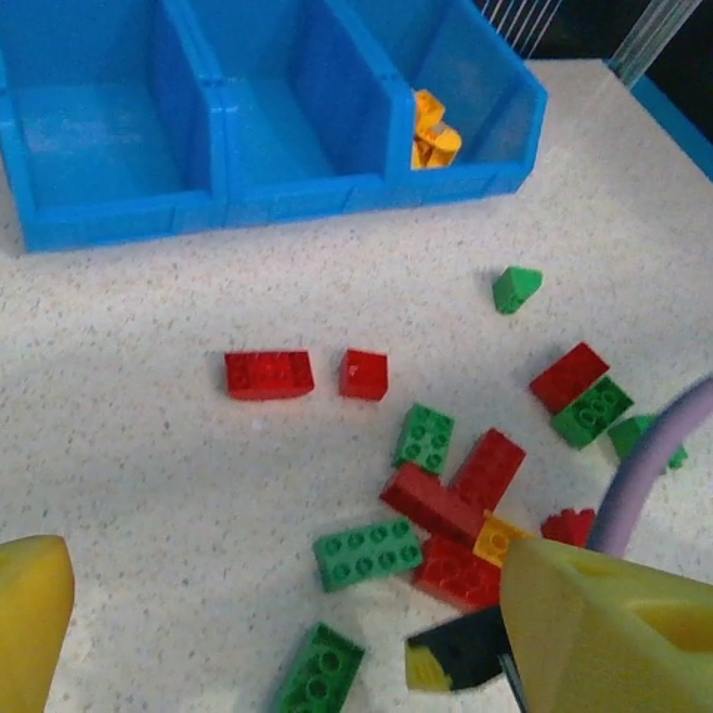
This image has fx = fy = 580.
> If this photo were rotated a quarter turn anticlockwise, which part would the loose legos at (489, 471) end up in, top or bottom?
Top.
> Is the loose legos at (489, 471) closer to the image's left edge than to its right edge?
No.
